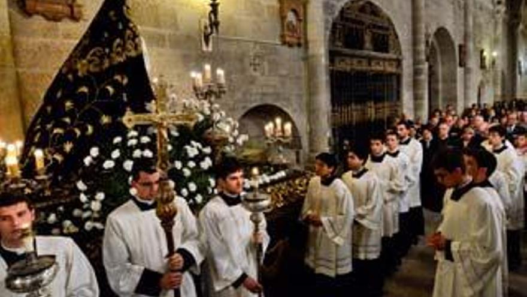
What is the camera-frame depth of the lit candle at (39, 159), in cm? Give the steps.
Opposite edges: (38, 148), (41, 170)
True span across the view ≈ 16.4 cm
Span in pixels = √((41 − 38)² + (170 − 148)²) = 22 px
Focal length ≈ 470 px
Distance = focal length × true span / span in pixels = 470 × 16.4 / 22 = 350.4 cm
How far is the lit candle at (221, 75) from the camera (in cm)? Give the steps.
Opposite edges: (219, 67), (221, 84)
True span across the view ≈ 17.5 cm
Span in pixels = √((221 − 219)² + (84 − 67)²) = 17 px
Distance = focal length × true span / span in pixels = 470 × 17.5 / 17 = 483.8 cm
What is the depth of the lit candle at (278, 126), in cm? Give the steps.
Opposite edges: (277, 116), (279, 136)
True span across the view ≈ 25.4 cm
Span in pixels = √((279 − 277)² + (136 − 116)²) = 20 px
Distance = focal length × true span / span in pixels = 470 × 25.4 / 20 = 596.9 cm
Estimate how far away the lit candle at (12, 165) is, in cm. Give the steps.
Opposite edges: (10, 156), (14, 177)
True span across the view ≈ 14.0 cm
Span in pixels = √((14 − 10)² + (177 − 156)²) = 21 px
Distance = focal length × true span / span in pixels = 470 × 14.0 / 21 = 313.3 cm
